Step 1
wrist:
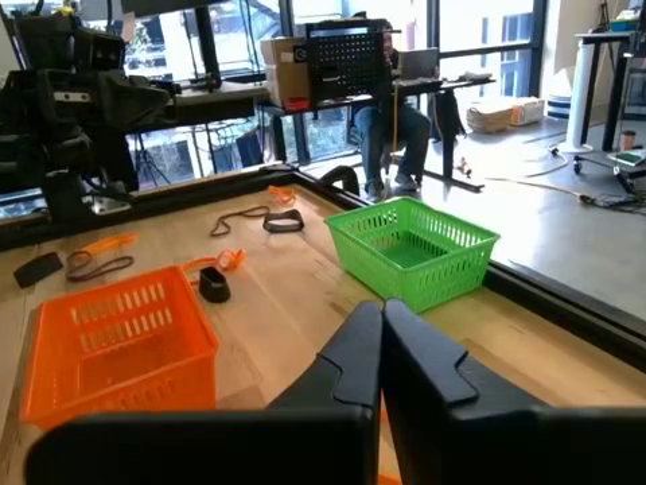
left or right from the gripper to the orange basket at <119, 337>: left
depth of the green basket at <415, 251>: 49.8 cm
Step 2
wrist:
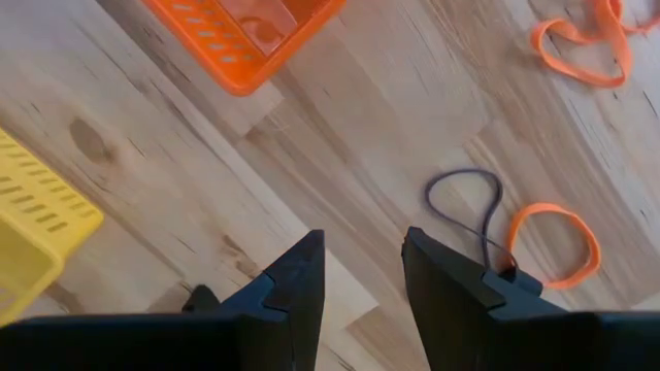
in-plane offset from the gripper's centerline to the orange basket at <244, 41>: left: 6.0 cm, up: 6.5 cm
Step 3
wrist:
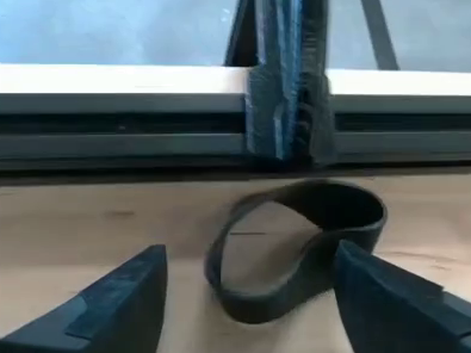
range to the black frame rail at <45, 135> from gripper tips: 7.0 cm
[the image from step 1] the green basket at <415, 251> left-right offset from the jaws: right: 7.1 cm
